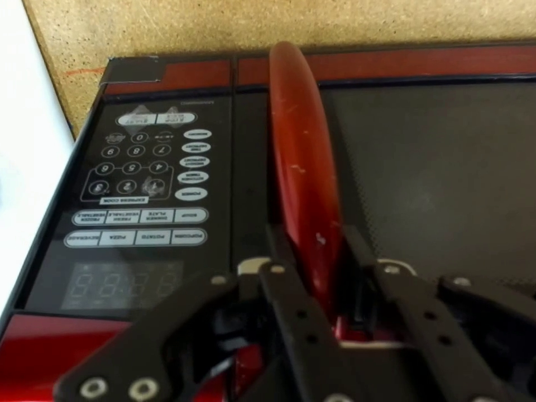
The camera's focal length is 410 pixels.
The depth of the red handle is 17 cm.
